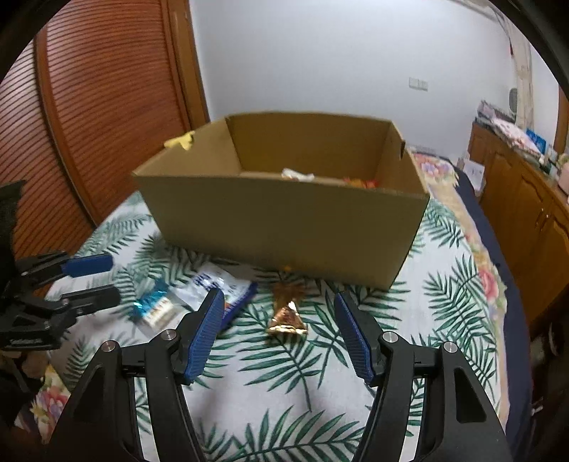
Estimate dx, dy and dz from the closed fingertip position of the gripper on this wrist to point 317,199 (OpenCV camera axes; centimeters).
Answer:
(2.8, -6.4, 3.1)

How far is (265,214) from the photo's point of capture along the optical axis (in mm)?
189

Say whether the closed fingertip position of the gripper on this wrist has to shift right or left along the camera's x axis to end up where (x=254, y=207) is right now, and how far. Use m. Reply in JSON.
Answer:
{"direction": "left", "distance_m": 0.022}

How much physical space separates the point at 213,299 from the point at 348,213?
113mm

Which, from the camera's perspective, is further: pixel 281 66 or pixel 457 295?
pixel 281 66

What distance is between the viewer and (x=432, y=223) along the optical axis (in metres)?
0.282

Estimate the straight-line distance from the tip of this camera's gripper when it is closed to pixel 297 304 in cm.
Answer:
9.5

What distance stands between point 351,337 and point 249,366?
0.127 meters

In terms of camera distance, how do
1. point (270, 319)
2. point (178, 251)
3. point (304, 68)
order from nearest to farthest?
1. point (270, 319)
2. point (178, 251)
3. point (304, 68)

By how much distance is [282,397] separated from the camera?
0.149 metres

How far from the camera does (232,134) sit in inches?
15.58

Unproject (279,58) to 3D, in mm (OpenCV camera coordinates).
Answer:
(9, -1512, 1412)

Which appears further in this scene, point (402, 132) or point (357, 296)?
point (402, 132)

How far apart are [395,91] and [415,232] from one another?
188.3 cm

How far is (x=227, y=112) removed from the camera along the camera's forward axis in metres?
1.919

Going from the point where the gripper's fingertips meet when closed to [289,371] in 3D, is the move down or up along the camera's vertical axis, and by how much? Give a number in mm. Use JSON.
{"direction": "down", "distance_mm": 84}

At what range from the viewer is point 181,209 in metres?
0.225

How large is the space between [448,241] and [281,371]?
28.3 cm

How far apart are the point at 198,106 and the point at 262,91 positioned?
63.6 centimetres

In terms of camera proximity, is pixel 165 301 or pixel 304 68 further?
pixel 304 68

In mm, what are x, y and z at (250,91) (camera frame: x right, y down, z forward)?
(-261, -1339, 1705)

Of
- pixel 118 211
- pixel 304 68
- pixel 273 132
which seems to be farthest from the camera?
pixel 304 68

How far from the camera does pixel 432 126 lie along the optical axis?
1401 millimetres

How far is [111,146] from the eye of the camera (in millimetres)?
639

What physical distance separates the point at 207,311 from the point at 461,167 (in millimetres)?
2091

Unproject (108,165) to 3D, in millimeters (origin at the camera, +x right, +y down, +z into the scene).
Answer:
(-681, -282, 651)

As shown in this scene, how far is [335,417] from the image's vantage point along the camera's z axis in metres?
0.130
